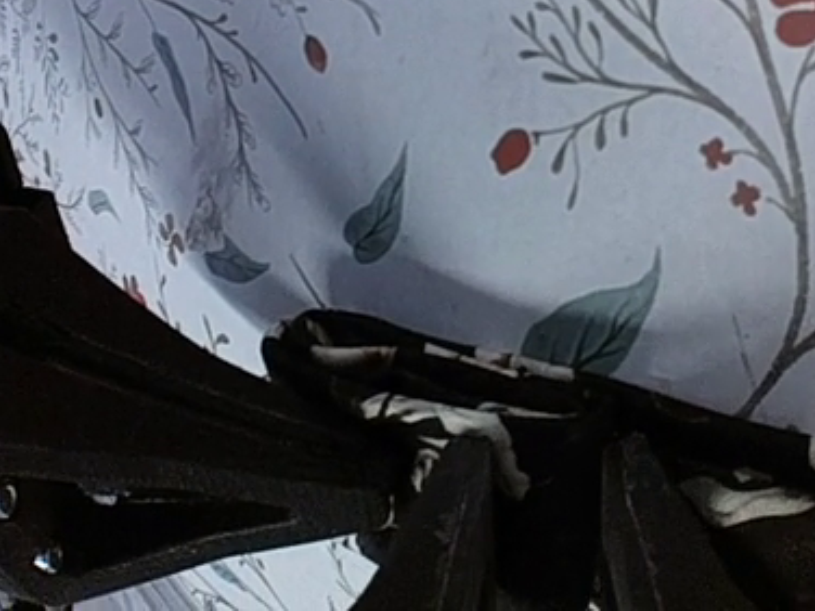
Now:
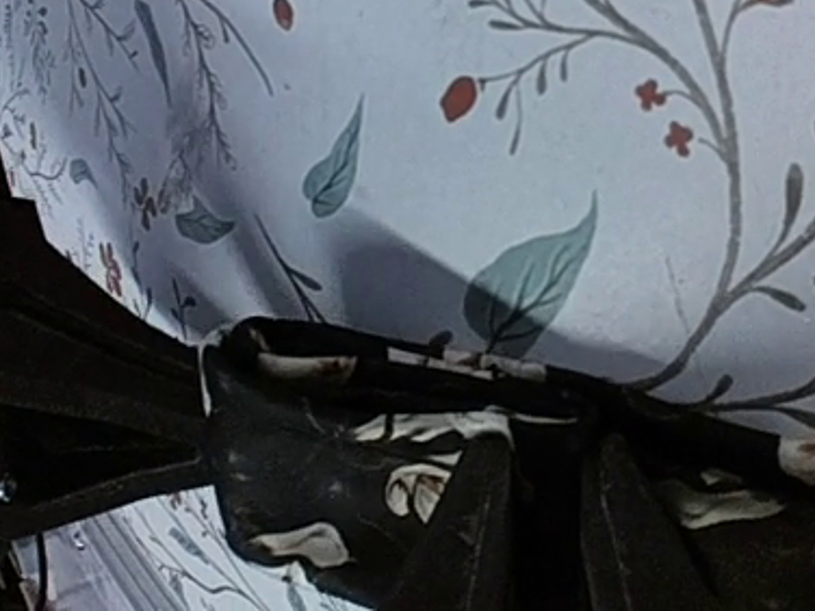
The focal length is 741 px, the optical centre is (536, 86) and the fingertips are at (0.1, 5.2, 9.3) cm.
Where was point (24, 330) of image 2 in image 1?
[65, 384]
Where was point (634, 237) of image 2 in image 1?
[698, 292]
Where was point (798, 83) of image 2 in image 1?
out of view
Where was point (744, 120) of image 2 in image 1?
[812, 180]
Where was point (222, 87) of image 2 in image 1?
[251, 127]
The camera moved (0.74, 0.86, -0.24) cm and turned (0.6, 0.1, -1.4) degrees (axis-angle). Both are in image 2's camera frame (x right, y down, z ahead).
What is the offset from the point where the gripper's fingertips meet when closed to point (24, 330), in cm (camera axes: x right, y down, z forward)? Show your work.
Match in image 1: (65, 384)
Lens distortion: too large to triangulate
Estimated depth ≈ 11.0 cm
Right of the camera ≈ -9.5 cm
Down from the camera ≈ 4.5 cm
Offset = (right, down, depth) − fingertips = (-9.5, 4.5, 11.0) − (0.1, 5.2, 9.3) = (-9.6, -0.7, 1.7) cm
Between the fingers? no
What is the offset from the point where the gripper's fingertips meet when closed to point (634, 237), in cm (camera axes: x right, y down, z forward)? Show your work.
Match in image 1: (698, 292)
Lens distortion: small
Without the rotation = (698, 292) rotated by (-0.6, -0.1, 1.4) degrees = (692, 304)
Shift in y = 304 − 237 = 67 px
Pixels from centre = 304 − 86 = 218 px
Depth = (focal length × move down − pixels from centre × move ahead) ÷ shift = (741 × 0.86 − 218 × (-0.24)) ÷ 67 = (637.26 − (-52.32)) ÷ 67 = 689.58 ÷ 67 = 10.3 cm
Right of the camera = (x − centre x) × depth ÷ focal length = (634 − 536) × 10.3 ÷ 741 = 1.4 cm
Down from the camera = (y − centre y) × depth ÷ focal length = (237 − 86) × 10.3 ÷ 741 = 2.1 cm
Offset = (right, down, depth) − fingertips = (1.4, 2.1, 10.3) − (0.1, 5.2, 9.3) = (1.3, -3.1, 1.0) cm
Between the fingers? no
